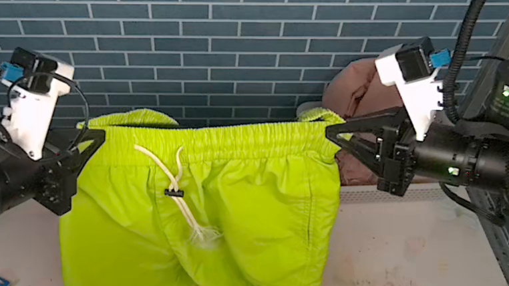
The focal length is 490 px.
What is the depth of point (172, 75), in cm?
116.7
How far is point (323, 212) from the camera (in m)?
0.656
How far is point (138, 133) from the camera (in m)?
0.551
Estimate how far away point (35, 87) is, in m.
0.423
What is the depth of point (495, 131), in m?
0.440
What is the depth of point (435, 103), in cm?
48.1
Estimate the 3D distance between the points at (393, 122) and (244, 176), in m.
0.182
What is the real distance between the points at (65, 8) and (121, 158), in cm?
59.7
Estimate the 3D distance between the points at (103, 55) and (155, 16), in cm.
16.6
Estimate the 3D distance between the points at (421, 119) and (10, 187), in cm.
39.9
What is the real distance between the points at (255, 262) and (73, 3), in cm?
65.6
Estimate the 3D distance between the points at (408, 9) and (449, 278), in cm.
55.9
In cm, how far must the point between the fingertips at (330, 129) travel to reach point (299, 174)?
6.8
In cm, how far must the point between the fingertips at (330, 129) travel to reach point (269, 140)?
7.1
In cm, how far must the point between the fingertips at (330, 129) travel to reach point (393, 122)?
8.2
